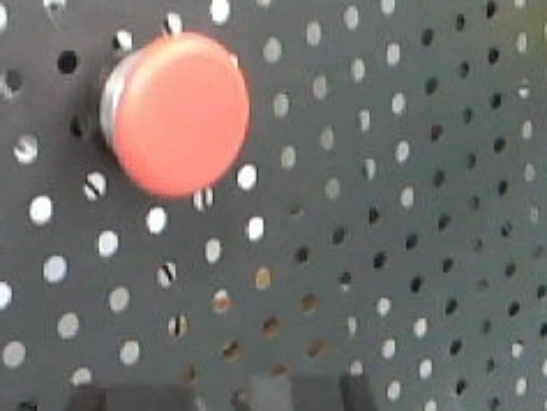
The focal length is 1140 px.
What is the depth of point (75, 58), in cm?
27.8
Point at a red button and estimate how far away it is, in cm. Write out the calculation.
Pixel: (176, 102)
Opposite edges: (149, 45), (210, 184)
Apparent span = √((210 − 149)² + (184 − 45)²) = 152 px
Physical span ≈ 3.8 cm
Distance = focal length × physical span ÷ apparent span = 1140 × 3.8 ÷ 152 = 28.5 cm
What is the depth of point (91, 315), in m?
0.289
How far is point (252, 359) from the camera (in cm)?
32.8
